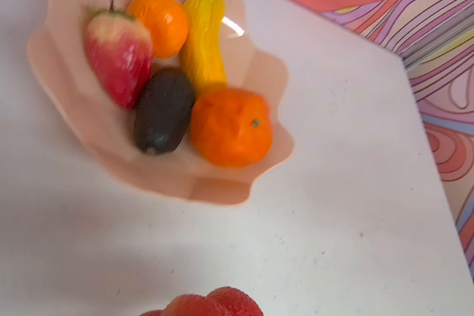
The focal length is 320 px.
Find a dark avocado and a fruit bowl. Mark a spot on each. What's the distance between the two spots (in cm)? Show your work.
Dark avocado: pixel (168, 97), depth: about 28.7 cm
Fruit bowl: pixel (178, 174), depth: about 30.0 cm
Gap in the image plane: about 6.5 cm
Depth gap = 30.0 - 28.7 = 1.3 cm
Total distance = sqrt(gap in the image plane^2 + depth gap^2) = sqrt(6.5^2 + 1.3^2) = 6.6 cm
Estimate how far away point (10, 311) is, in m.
0.222
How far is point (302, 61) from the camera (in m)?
0.519
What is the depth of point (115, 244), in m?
0.275
